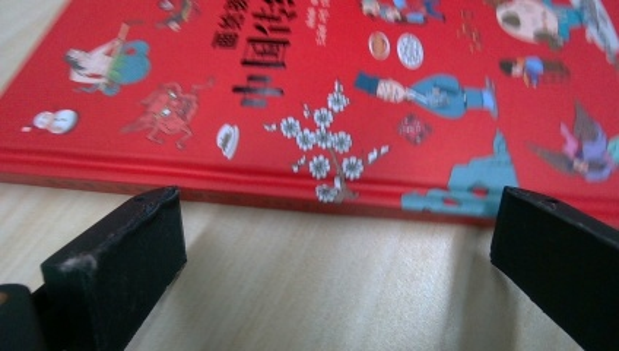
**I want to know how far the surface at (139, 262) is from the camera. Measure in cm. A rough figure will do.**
6

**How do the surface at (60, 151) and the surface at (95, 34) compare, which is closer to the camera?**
surface at (60, 151)

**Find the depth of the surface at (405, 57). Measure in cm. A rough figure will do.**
12

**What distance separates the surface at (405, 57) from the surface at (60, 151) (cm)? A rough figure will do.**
13

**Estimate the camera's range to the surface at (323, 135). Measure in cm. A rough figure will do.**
11

